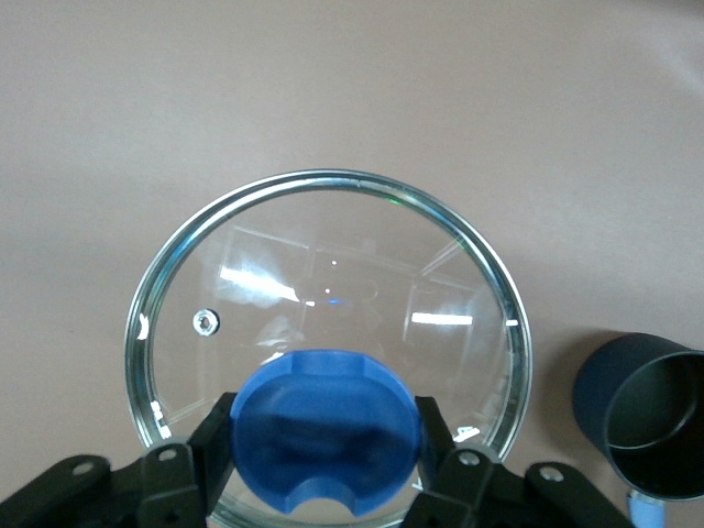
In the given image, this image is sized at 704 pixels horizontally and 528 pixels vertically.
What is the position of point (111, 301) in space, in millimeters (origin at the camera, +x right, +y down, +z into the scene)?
(-299, 41, 520)

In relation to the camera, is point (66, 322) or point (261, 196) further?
point (66, 322)

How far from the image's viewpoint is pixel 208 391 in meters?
0.470

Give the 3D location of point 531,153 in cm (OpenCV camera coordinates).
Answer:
(20.5, -13.4, 49.4)

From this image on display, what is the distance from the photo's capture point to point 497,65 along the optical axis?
0.482m

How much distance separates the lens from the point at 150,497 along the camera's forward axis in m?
0.090

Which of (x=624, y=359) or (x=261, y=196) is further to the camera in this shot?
(x=624, y=359)

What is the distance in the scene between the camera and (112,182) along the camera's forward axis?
0.501 meters

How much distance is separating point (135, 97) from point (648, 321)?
66.7 centimetres

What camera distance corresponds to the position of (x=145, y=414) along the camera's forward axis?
0.177 metres

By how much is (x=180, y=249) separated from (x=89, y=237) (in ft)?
1.387

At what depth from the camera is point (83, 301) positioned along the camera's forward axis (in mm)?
520

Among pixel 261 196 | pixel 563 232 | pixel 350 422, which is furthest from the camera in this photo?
pixel 563 232

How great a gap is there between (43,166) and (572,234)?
0.633m

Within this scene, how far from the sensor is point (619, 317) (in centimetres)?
51.7

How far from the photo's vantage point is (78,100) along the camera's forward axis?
490 millimetres

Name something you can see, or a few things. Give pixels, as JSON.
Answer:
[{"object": "glass lid", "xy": [330, 286]}]

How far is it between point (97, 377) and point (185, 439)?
493mm
